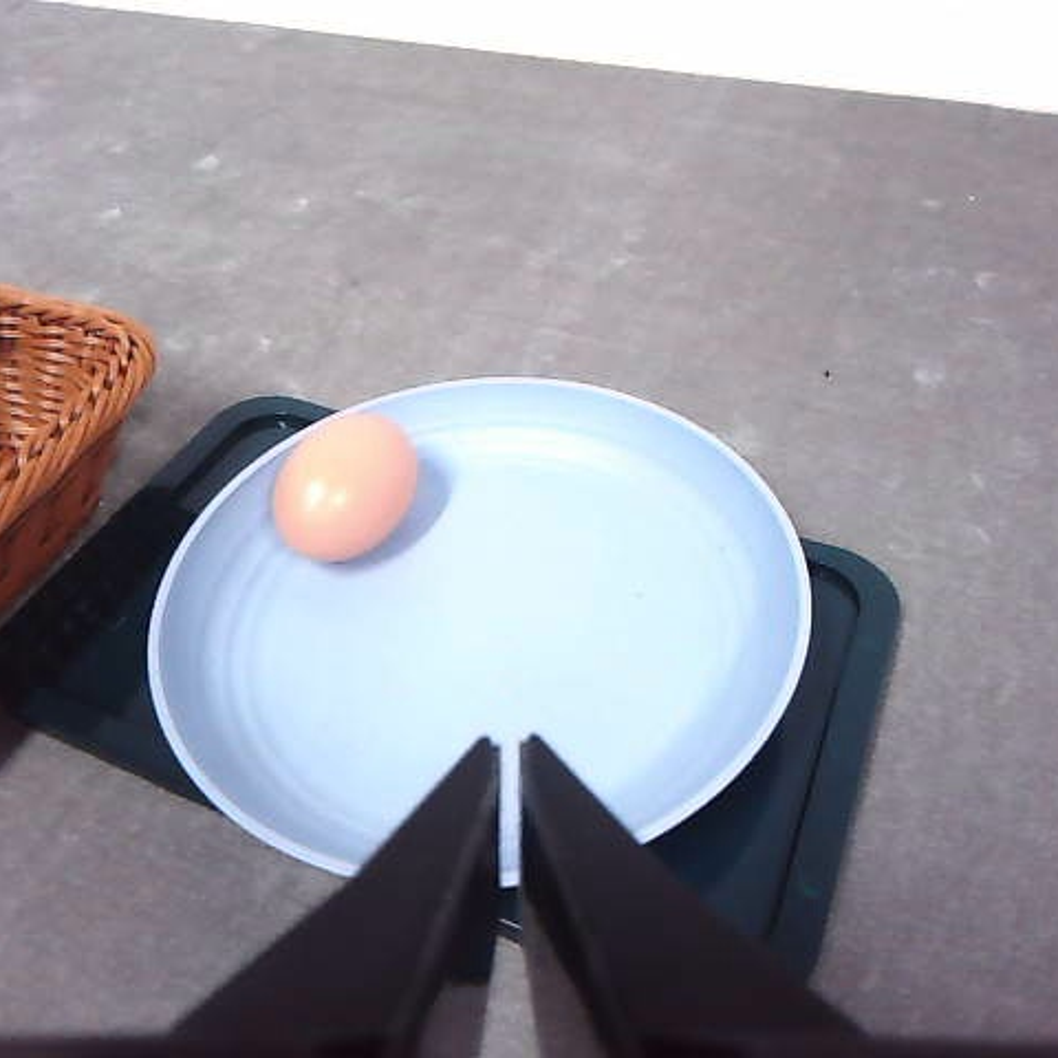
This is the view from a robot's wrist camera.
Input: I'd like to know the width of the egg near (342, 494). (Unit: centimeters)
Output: ~5.6 centimeters
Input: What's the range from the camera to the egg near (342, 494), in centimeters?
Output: ~32.1 centimeters
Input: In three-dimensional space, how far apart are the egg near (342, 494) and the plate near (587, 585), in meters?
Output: ~0.086 meters
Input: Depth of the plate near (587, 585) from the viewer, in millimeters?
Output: ~330 millimeters
